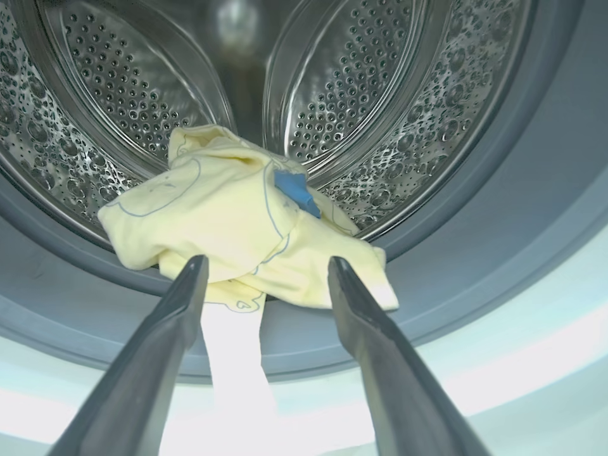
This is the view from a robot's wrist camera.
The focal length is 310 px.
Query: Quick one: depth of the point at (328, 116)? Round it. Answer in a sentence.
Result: The depth of the point at (328, 116) is 18in.
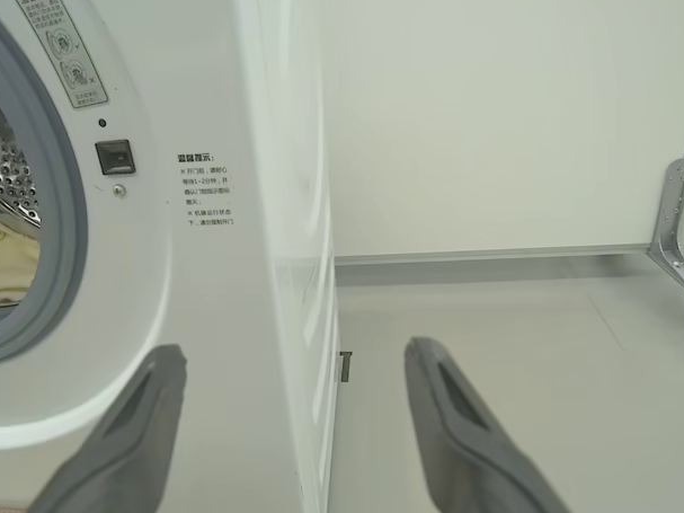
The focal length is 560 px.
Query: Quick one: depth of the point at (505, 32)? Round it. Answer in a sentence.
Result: The depth of the point at (505, 32) is 33in.
